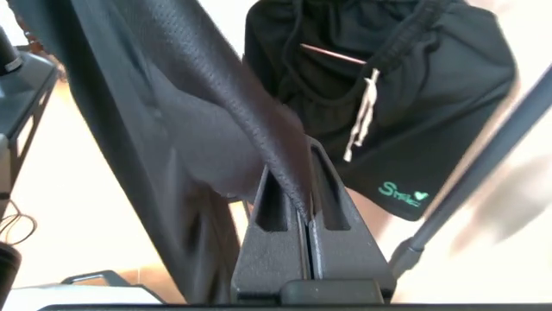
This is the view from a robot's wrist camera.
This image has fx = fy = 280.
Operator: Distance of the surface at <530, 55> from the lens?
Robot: 36.6 cm.
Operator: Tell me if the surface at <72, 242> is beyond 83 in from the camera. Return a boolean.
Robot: False
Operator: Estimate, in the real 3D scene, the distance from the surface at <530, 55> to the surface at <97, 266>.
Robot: 136.1 cm.
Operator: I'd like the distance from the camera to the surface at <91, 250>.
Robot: 110.5 cm.
